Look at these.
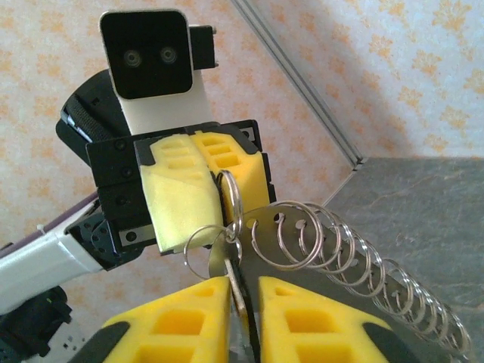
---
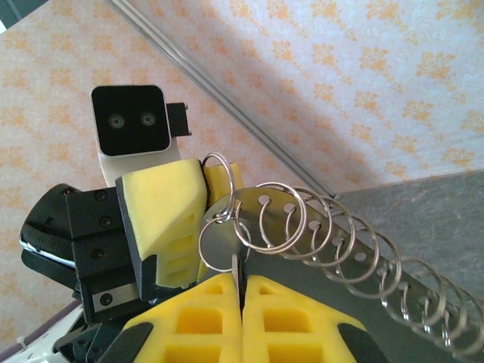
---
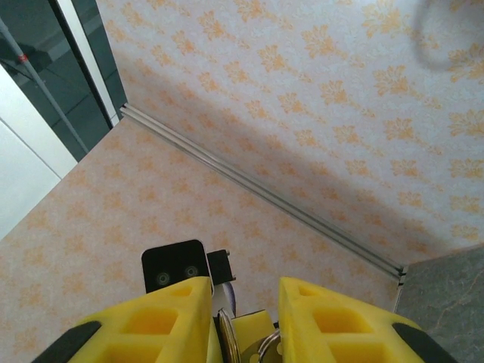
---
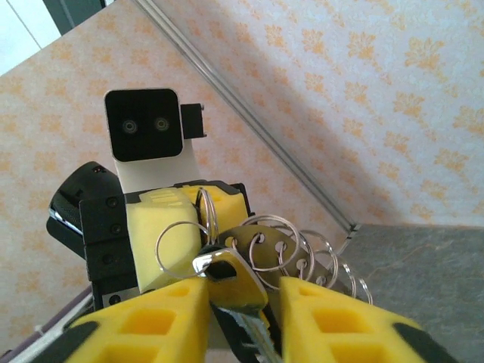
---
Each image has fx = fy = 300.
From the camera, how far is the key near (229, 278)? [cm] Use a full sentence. From where the picture was taken, the key near (229, 278) is about 9 centimeters away.
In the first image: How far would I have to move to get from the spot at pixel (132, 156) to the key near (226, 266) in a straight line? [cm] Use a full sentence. The Euclidean distance from the spot at pixel (132, 156) to the key near (226, 266) measures 9 centimeters.
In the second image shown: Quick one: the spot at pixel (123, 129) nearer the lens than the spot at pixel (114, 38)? Yep.
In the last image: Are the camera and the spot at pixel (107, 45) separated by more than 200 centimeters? Nope.
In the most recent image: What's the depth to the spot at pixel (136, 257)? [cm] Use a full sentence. The camera depth at the spot at pixel (136, 257) is 11 centimeters.
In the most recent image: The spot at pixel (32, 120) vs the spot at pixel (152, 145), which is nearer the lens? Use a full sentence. Between the spot at pixel (32, 120) and the spot at pixel (152, 145), the one closer to the camera is the spot at pixel (152, 145).
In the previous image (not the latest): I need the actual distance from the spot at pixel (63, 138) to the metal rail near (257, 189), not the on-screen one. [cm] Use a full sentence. The metal rail near (257, 189) lies at a distance from the spot at pixel (63, 138) of about 248 centimeters.
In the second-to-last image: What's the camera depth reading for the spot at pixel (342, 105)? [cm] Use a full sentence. The distance between the lens and the spot at pixel (342, 105) is 51 centimeters.
